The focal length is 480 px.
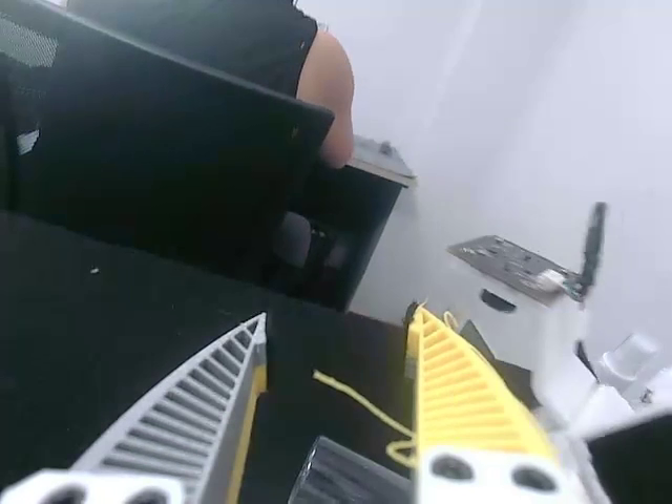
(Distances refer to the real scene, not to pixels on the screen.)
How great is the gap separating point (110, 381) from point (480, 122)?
57.49 inches

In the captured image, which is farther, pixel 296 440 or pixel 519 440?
pixel 296 440

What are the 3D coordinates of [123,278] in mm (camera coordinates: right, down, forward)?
(-179, 29, 428)

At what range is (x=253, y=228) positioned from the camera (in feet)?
2.552

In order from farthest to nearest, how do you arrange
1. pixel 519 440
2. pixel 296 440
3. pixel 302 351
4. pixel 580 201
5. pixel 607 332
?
pixel 580 201 → pixel 607 332 → pixel 302 351 → pixel 296 440 → pixel 519 440

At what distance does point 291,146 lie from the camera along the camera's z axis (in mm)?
699

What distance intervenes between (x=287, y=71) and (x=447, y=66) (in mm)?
1062

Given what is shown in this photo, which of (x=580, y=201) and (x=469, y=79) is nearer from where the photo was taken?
(x=580, y=201)

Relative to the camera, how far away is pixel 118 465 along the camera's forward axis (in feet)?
0.255

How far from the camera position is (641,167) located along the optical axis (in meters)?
0.945

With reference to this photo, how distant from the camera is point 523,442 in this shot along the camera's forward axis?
84 millimetres

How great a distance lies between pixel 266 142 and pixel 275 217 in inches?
5.14

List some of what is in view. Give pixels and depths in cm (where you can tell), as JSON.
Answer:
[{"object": "large black panel", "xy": [159, 158], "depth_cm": 69.7}, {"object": "thin yellow wire", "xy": [353, 395]}, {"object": "dark upright bar", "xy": [595, 247]}, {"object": "black table", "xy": [96, 316], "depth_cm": 36.7}]

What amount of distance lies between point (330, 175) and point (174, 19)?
103.1cm

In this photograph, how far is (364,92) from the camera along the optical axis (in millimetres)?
1684

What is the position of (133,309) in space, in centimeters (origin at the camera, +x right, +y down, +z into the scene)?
(-15.5, 5.1, 39.2)

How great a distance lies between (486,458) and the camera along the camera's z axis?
0.077 meters

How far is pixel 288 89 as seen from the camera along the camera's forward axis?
70.7 centimetres
